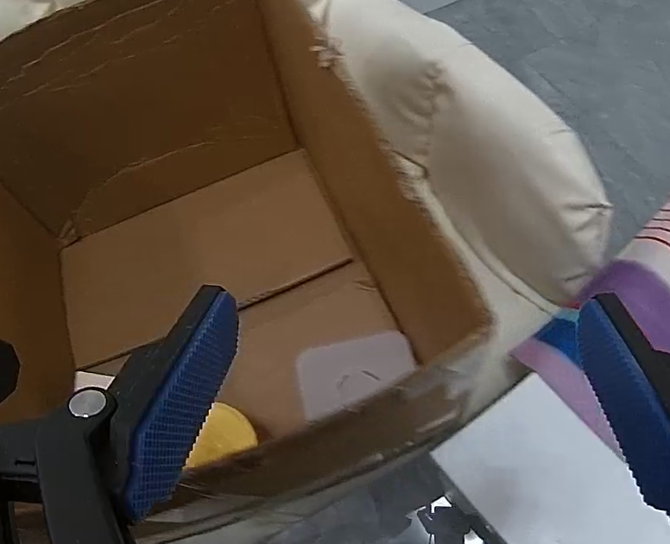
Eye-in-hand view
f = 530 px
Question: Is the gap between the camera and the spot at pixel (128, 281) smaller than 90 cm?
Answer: yes

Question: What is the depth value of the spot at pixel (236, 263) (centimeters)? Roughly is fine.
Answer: I'd estimate 44 cm.

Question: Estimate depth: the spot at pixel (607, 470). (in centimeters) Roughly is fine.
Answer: I'd estimate 28 cm.

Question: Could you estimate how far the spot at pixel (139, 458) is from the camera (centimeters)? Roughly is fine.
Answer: Approximately 8 cm.

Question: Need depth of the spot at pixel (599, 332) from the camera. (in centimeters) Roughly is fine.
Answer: Somewhere near 10 cm.

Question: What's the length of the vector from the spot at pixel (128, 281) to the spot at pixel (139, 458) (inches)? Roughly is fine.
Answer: Somewhere around 16 in.

